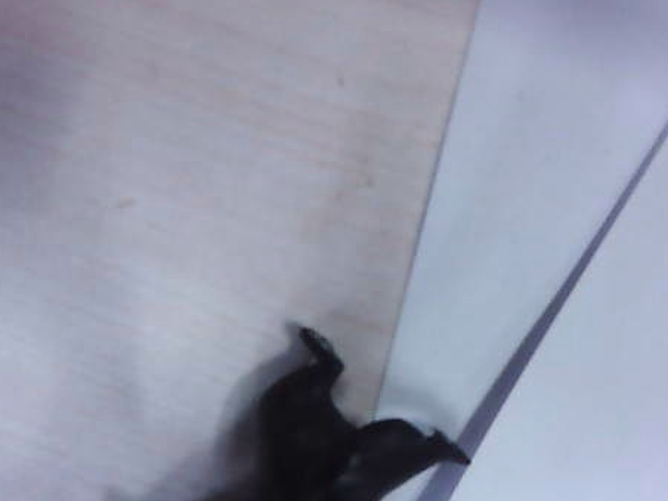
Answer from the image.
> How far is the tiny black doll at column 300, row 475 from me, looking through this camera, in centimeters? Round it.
Approx. 11 cm
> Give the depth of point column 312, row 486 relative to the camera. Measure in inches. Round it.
Approx. 4 in
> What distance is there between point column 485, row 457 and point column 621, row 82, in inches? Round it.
Approx. 3 in
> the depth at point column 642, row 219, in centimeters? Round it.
Approx. 11 cm
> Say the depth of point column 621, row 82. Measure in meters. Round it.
Approx. 0.11 m
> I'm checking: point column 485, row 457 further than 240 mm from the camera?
No
